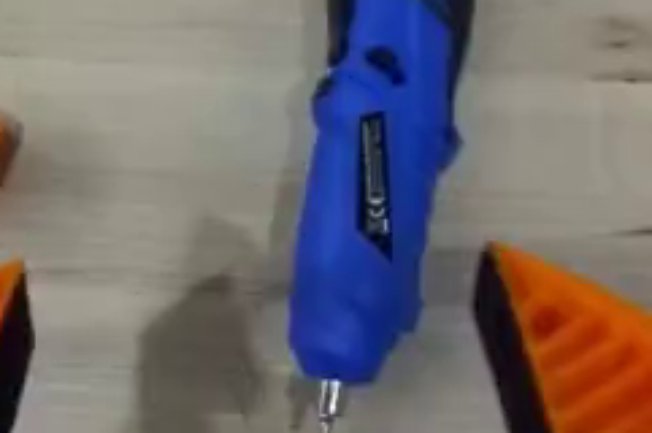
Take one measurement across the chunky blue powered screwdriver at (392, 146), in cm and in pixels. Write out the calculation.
Physical size ≈ 5.3 cm
Opposite edges: (316, 138), (456, 153)
Size in pixels = √((456 − 316)² + (153 − 138)²) = 141 px
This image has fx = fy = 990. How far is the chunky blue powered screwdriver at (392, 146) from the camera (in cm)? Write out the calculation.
Distance from the camera = focal length × physical size / size in pixels = 990 × 5.3 / 141 = 37.2 cm
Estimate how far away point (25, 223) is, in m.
0.396
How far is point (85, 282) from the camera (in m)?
0.393
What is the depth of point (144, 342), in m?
0.390
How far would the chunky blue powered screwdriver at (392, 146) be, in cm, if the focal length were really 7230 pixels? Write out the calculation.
Distance from the camera = focal length × physical size / size in pixels = 7230 × 5.3 / 141 = 271.8 cm
